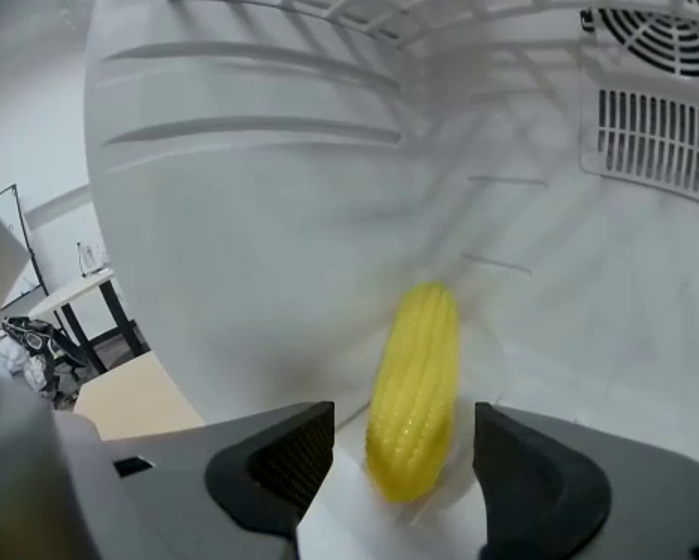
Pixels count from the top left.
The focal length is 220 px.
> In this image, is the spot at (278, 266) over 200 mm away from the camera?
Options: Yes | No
No
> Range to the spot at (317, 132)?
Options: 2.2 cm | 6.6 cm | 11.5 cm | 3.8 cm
11.5 cm
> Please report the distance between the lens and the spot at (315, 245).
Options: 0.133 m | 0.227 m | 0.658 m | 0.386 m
0.133 m
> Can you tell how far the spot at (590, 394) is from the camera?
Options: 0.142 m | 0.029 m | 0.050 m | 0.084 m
0.084 m
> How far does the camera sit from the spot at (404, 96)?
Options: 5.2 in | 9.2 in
5.2 in
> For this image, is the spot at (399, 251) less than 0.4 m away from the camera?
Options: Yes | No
Yes
